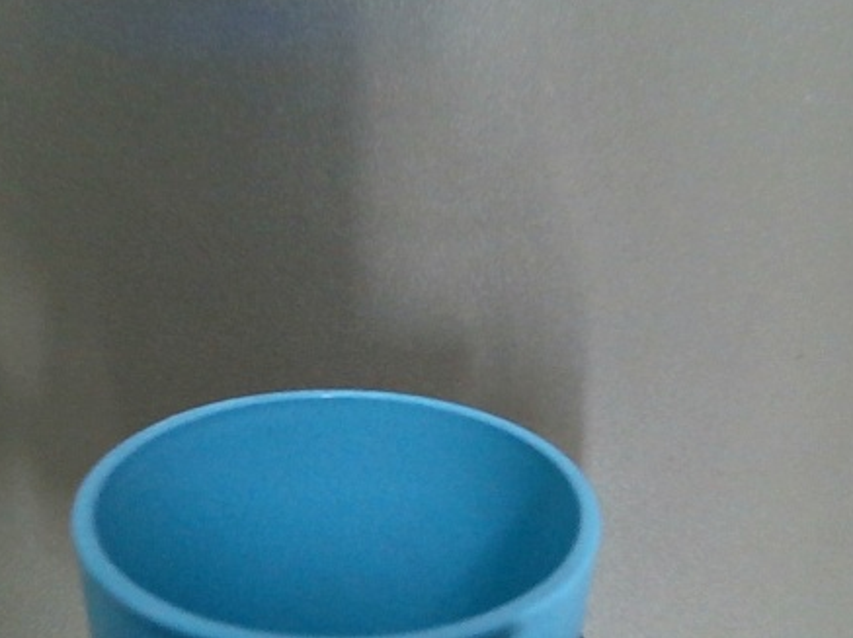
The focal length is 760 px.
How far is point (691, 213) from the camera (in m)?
0.17
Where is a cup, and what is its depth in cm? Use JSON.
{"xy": [338, 580], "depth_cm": 15.1}
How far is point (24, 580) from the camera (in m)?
0.17
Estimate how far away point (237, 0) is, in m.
0.15
